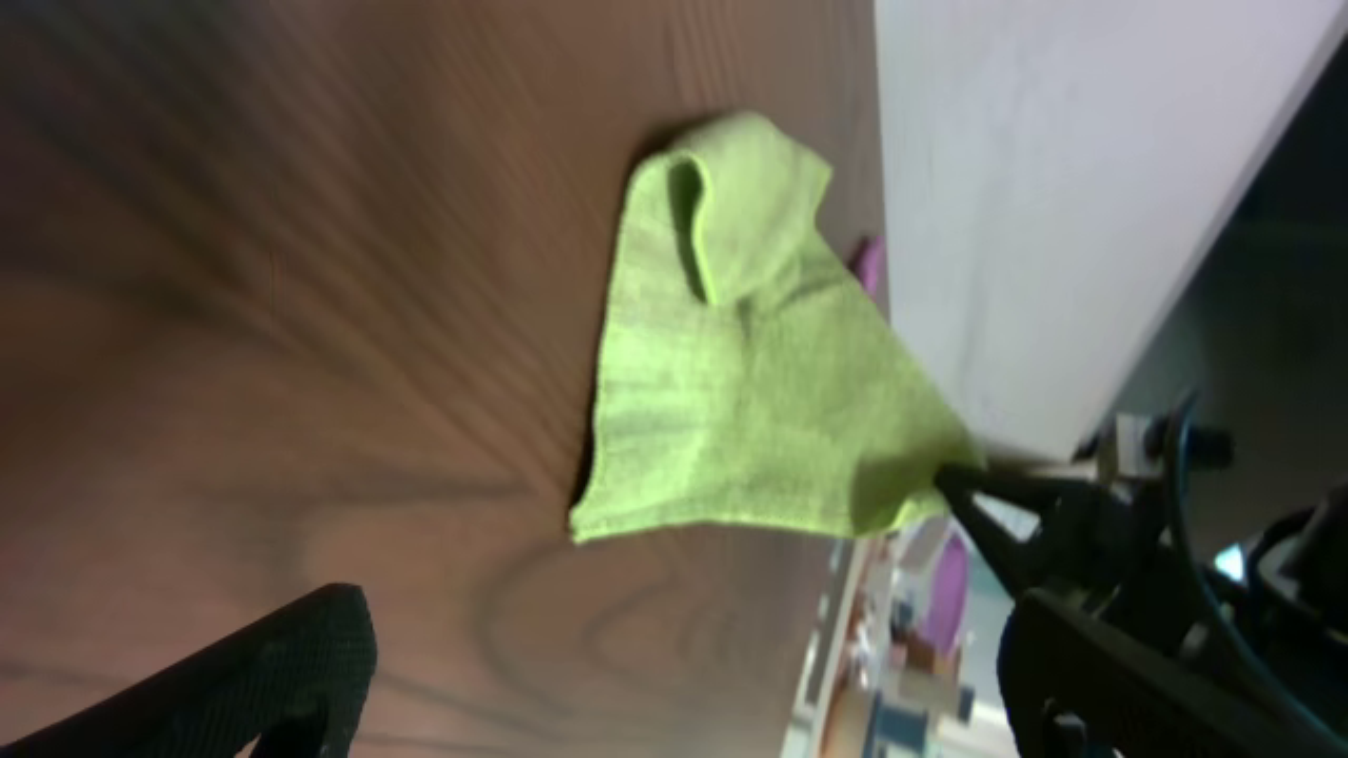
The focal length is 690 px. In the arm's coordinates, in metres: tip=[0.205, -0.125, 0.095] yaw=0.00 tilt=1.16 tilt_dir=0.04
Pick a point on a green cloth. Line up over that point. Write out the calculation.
Green cloth: pixel (774, 420)
Going straight down, the gripper lands at: (171, 454)
Gap right in the image ~ 0.287 m
Gap up in the image ~ -0.116 m, ignoring height (the point only appears above the landing spot because of the viewpoint)
Image right, in the arm's axes = (cos(yaw), sin(yaw)) = (cos(0.00), sin(0.00)) = (1.000, 0.000)
Image up, in the arm's axes = (-sin(yaw), cos(yaw)) = (0.000, 1.000)
Move = gap right * image right + gap up * image up = 0.287 * (1.000, 0.000) + (-0.116) * (0.000, 1.000) = (0.287, -0.116) m
Goal = tip + move = (0.205, -0.125) + (0.287, -0.116) = (0.492, -0.241) m
Length of the move = sqrt(0.287**2 + (-0.116)**2) = 0.310 m
Lined up before the move (within 0.02 m)? 0.310 >= 0.02, so no
